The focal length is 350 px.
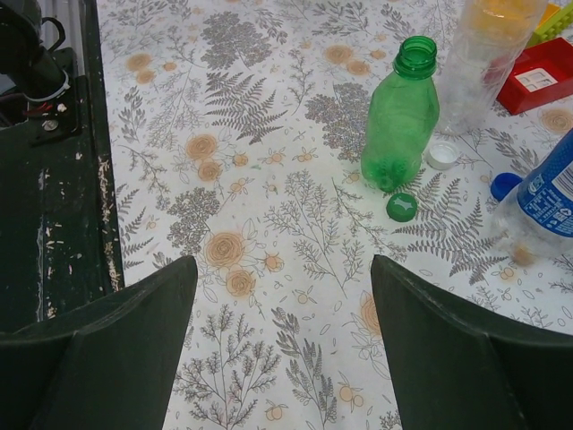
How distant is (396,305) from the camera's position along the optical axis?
116mm

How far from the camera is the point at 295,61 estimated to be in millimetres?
500

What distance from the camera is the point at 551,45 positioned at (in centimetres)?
42.9

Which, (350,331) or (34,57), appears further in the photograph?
(34,57)

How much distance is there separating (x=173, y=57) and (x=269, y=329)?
433 mm

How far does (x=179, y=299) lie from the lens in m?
0.127

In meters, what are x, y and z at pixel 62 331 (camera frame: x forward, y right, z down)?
(0.071, -0.046, 0.023)

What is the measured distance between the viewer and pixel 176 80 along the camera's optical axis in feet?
1.659

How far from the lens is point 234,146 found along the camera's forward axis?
1.426ft

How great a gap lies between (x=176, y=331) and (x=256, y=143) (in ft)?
1.104

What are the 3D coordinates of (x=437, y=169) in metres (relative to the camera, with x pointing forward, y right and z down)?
(0.391, 0.168, -0.055)

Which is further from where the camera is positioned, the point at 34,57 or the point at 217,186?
the point at 34,57

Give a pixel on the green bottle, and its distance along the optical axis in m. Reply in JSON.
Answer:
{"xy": [400, 111], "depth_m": 0.286}

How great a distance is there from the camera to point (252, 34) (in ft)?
1.772

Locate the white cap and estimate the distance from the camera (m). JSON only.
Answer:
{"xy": [441, 156], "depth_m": 0.386}

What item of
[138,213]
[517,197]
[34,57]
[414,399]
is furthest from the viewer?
[34,57]

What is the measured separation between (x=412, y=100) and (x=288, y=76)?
0.251 metres

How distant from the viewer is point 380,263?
137mm

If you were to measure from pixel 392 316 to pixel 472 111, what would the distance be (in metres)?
0.336
